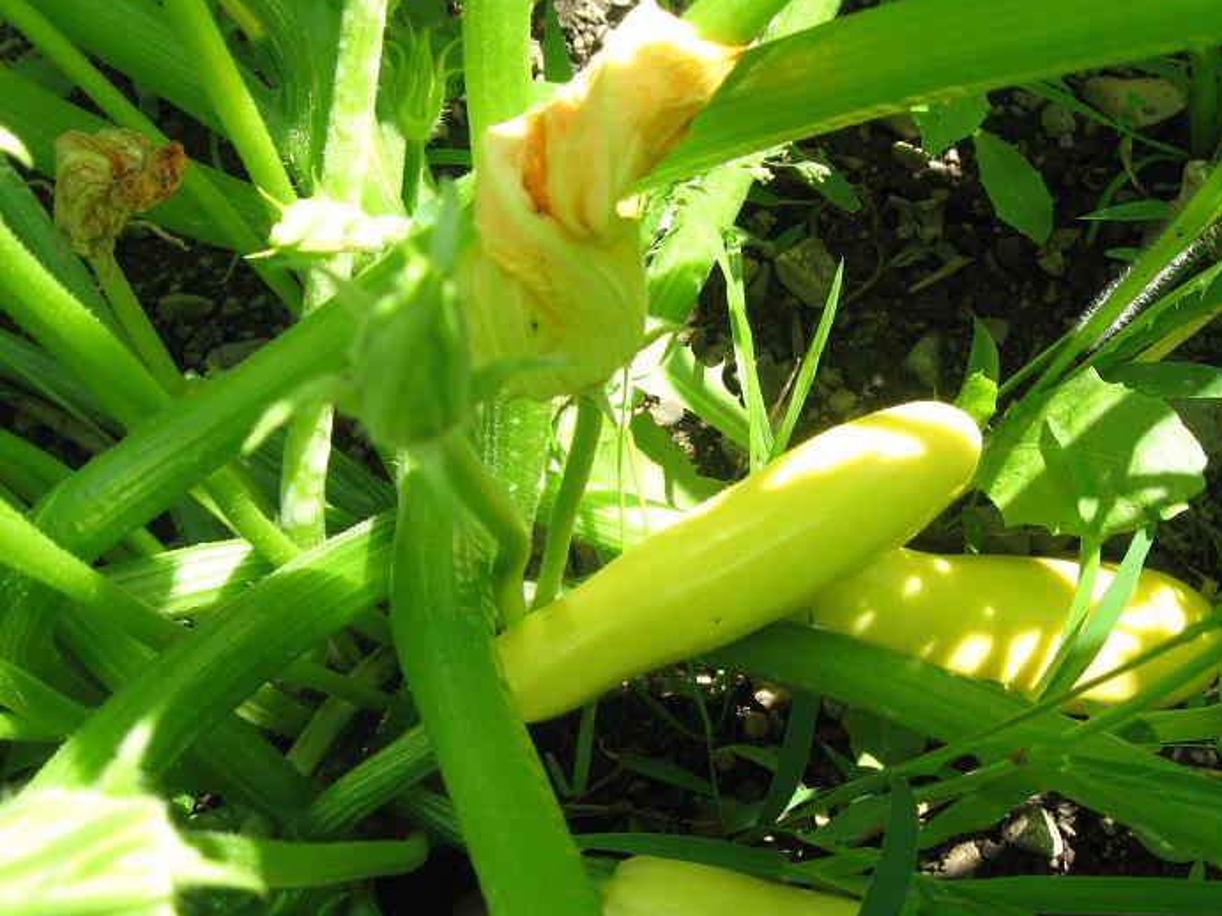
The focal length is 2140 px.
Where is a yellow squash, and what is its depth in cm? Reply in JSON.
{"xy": [745, 554], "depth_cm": 66.5}
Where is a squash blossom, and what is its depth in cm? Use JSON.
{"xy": [582, 206], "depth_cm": 51.8}
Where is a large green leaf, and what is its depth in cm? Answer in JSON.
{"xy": [1104, 448], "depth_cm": 70.9}
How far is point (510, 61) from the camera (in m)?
0.63
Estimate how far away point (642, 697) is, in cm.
78.3
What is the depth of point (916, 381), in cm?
85.5
